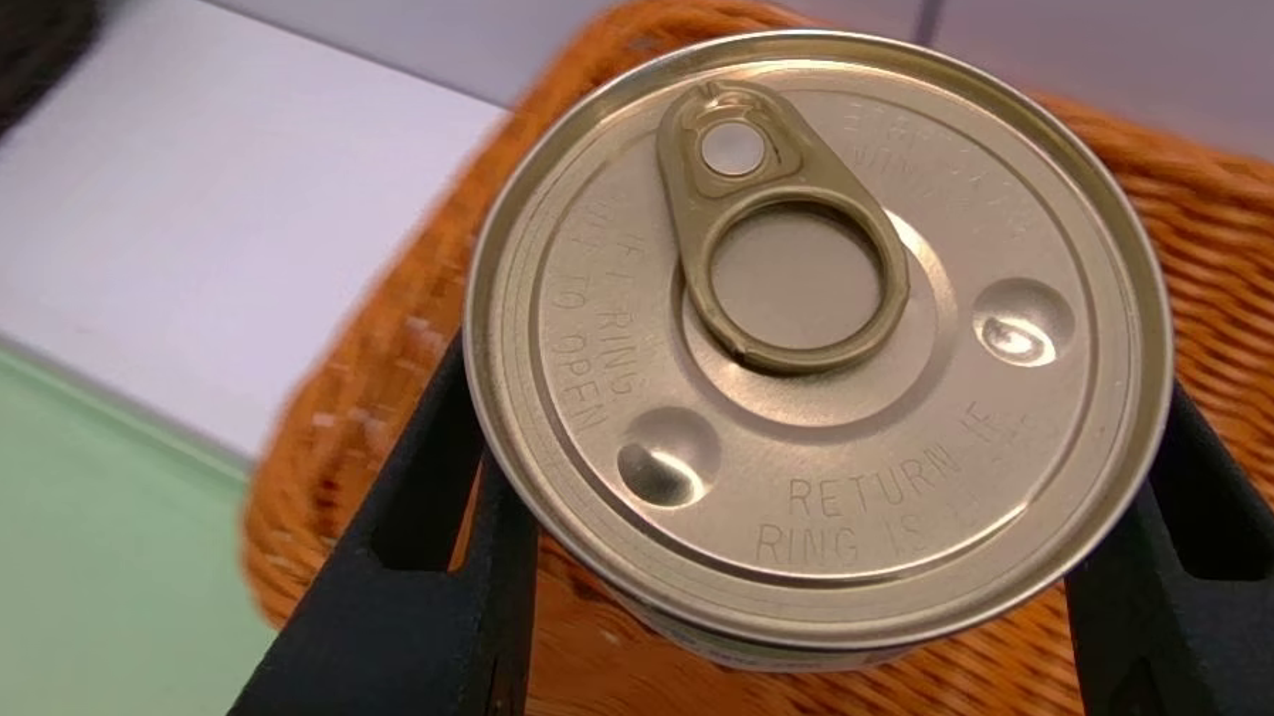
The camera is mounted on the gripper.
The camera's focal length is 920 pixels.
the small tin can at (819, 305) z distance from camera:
3.4 in
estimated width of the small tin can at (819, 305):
2.6 in
